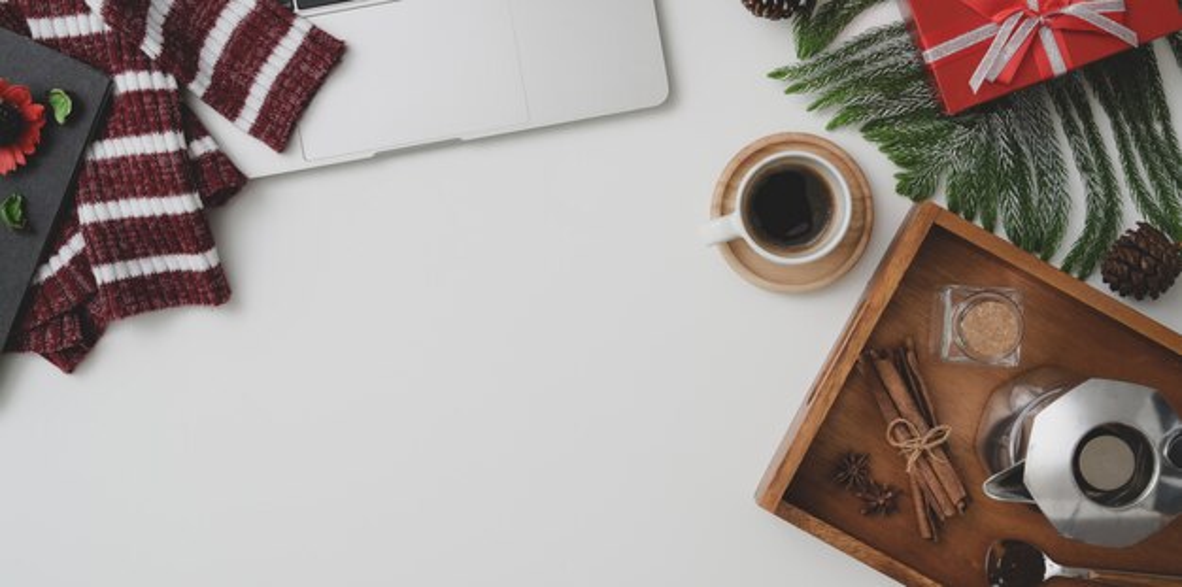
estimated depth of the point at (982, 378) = 78.7 cm
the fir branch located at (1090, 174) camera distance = 81.6 cm
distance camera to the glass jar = 76.9 cm
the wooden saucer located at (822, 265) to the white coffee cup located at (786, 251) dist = 3.3 cm
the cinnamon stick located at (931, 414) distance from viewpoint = 78.0 cm
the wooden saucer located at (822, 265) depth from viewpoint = 80.2 cm
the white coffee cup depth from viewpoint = 78.1 cm
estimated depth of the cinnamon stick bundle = 77.7 cm
